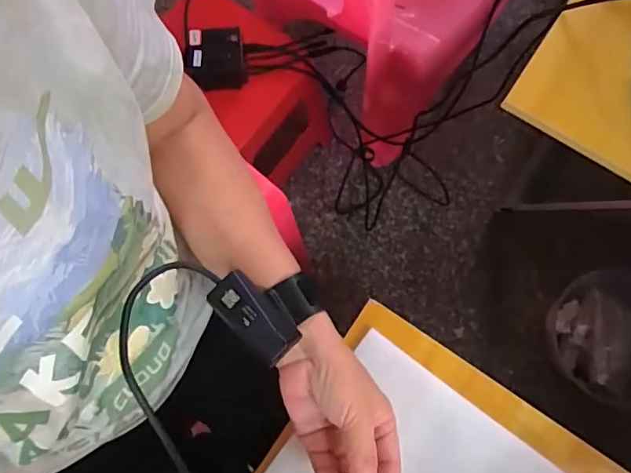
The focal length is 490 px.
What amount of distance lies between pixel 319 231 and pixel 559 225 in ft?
1.796

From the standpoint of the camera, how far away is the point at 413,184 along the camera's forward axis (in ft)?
3.841

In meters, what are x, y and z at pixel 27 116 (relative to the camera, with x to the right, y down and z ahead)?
(-0.135, -0.057, 0.230)

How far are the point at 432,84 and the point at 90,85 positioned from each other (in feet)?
2.705

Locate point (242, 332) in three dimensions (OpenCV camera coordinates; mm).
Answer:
(-55, 73, 368)

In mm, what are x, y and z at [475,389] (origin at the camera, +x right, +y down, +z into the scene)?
(150, 143, 456)

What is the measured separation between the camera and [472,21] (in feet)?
3.138

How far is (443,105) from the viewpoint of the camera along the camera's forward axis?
1039 millimetres

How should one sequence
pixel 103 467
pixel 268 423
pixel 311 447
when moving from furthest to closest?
pixel 268 423
pixel 103 467
pixel 311 447

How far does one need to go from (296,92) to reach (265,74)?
7.1 centimetres

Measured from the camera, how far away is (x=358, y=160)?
117.6 cm

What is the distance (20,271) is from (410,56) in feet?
2.629

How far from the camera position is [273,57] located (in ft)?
2.945

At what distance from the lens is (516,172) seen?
1192 millimetres

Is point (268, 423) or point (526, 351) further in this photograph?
point (526, 351)

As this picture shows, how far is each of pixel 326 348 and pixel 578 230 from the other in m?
0.912

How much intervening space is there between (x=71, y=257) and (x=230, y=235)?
154 mm

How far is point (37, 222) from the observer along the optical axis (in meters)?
0.243

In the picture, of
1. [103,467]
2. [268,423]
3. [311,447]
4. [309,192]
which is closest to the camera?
[311,447]

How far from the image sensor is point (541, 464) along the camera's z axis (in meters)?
0.427

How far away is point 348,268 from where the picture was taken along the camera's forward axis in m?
1.073

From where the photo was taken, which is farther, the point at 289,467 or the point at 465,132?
the point at 465,132

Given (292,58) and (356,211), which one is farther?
(356,211)
